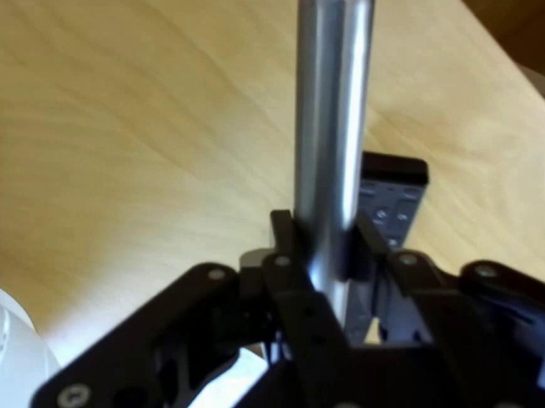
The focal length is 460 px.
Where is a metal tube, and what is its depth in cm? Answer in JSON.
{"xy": [334, 13], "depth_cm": 12.2}
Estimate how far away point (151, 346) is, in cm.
9.3
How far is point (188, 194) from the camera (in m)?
0.26
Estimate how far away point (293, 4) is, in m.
0.21
